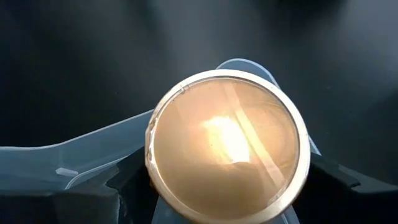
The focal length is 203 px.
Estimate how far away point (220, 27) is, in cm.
24.7
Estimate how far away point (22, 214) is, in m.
0.036
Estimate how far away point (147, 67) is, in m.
0.231
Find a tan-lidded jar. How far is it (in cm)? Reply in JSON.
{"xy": [227, 144], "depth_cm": 7.6}
